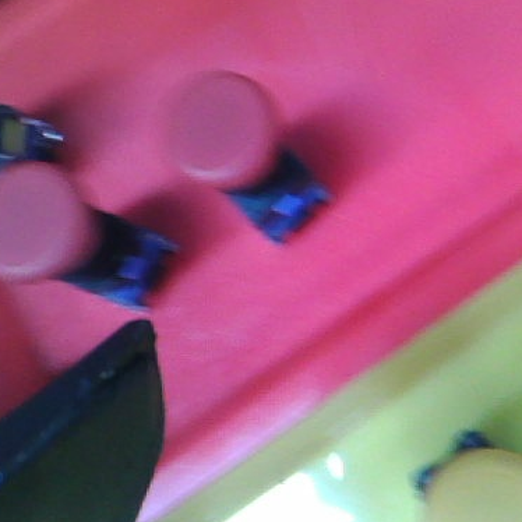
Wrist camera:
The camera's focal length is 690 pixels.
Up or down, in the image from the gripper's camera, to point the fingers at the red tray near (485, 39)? up
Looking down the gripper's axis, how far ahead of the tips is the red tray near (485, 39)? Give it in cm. 19.9cm
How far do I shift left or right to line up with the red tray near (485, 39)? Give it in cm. right by 5.1cm
